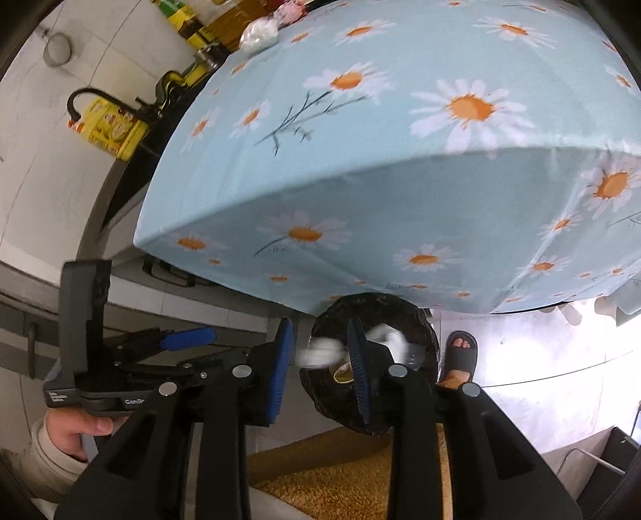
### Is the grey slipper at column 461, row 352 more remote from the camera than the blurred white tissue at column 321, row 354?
yes

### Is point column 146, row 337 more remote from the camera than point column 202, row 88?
no

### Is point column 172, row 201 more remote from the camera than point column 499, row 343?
no

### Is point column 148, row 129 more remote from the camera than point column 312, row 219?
yes

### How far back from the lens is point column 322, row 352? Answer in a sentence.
Looking through the camera, point column 322, row 352 is about 45.1 centimeters away.

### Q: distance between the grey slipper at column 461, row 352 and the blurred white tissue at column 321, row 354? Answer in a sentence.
Measured in 3D, the distance from the grey slipper at column 461, row 352 to the blurred white tissue at column 321, row 354 is 57.4 centimeters.

